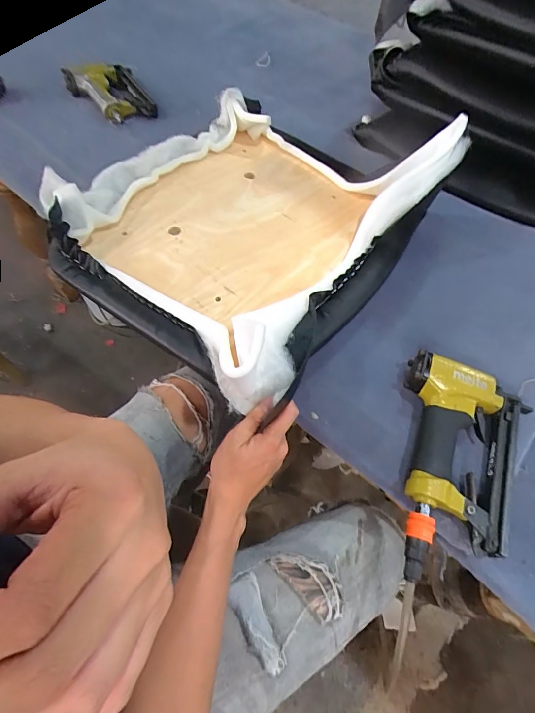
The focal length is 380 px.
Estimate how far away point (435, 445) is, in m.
0.390
